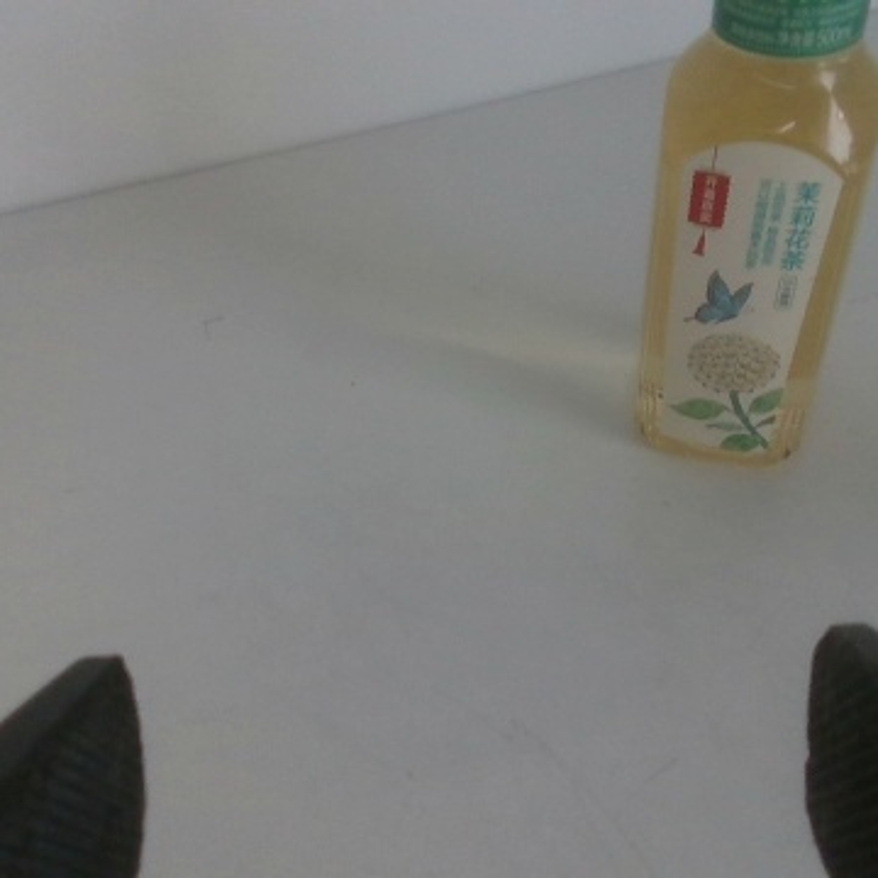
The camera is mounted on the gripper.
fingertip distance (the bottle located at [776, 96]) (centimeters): 22.2
